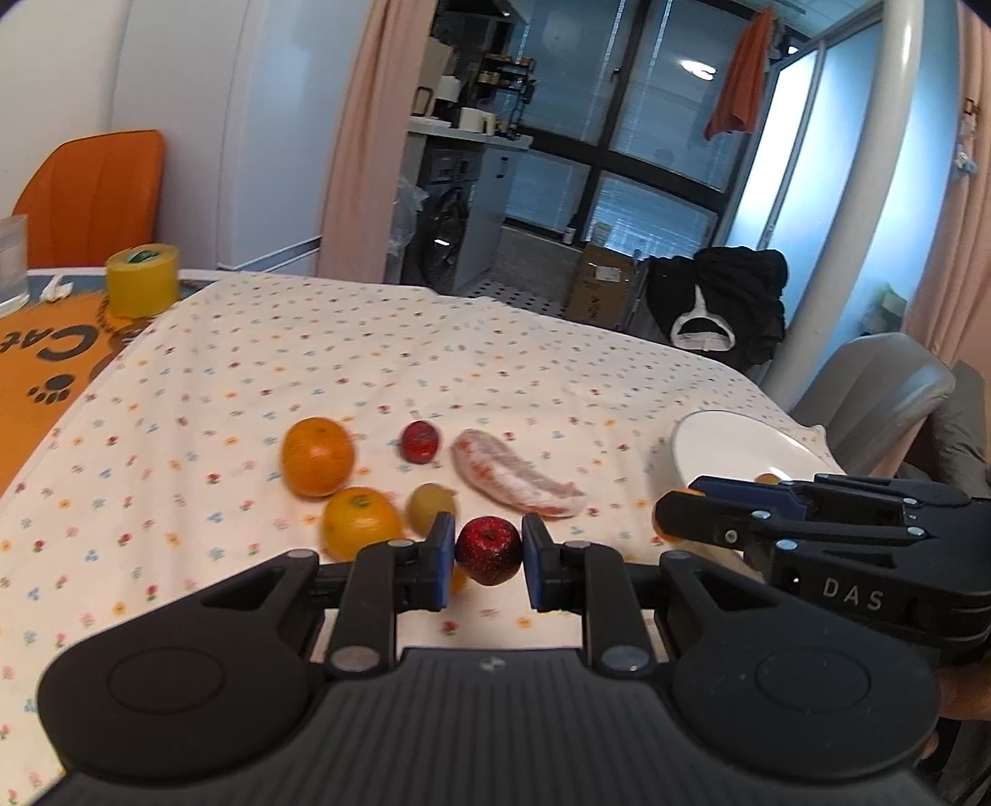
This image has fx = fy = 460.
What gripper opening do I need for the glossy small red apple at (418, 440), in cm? Approx. 2.4 cm
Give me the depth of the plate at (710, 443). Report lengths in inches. Approx. 13.2 in
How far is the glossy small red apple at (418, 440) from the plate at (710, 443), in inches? Approx. 8.9 in
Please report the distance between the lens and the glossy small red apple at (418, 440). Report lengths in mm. Approx. 273 mm
